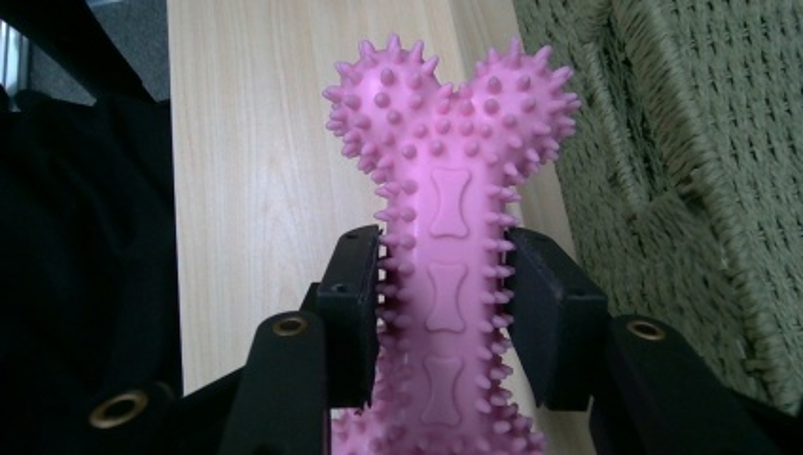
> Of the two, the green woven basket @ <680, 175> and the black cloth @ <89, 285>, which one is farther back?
The black cloth.
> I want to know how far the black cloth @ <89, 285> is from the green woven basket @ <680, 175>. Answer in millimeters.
About 379 millimeters.
